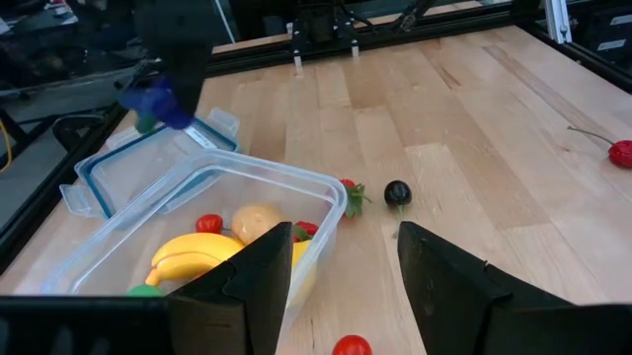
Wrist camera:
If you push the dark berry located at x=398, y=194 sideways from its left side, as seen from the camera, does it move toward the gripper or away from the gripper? Away from the gripper
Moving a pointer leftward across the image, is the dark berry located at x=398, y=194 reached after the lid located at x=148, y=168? No
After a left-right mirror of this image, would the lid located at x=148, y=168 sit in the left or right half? Right
